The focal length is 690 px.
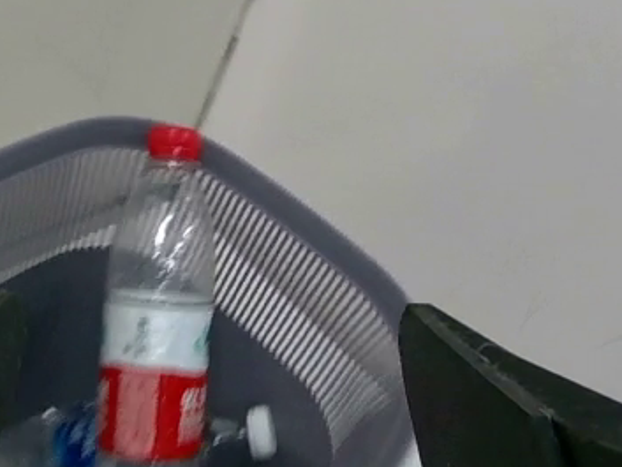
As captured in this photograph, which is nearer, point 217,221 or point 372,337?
point 372,337

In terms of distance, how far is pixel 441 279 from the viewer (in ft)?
2.360

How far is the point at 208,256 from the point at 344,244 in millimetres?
82

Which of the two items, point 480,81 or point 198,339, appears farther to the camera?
point 480,81

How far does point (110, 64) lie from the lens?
0.643 meters

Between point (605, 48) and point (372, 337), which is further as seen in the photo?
point (605, 48)

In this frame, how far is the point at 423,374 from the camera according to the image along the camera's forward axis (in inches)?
5.36

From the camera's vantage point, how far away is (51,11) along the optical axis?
545mm

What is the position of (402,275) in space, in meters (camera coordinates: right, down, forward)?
(0.095, 0.045, 0.744)

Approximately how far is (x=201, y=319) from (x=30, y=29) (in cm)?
30.2

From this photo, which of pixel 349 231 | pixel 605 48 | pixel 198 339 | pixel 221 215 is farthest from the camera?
pixel 349 231

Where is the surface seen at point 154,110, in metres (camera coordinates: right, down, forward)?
(-0.174, -0.136, 0.753)

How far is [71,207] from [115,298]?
6.8cm

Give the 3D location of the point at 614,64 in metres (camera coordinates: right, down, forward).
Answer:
(0.236, -0.133, 0.570)

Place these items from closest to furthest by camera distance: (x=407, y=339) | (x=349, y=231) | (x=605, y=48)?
(x=407, y=339)
(x=605, y=48)
(x=349, y=231)

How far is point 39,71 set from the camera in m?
0.580

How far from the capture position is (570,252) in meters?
0.636

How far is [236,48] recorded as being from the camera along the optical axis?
0.783 m

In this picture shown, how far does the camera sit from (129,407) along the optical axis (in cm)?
38.8

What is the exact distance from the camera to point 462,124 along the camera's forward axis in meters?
0.657

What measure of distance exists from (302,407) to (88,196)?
19.7cm

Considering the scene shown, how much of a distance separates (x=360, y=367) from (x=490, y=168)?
0.985 feet

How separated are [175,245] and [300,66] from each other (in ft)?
1.292
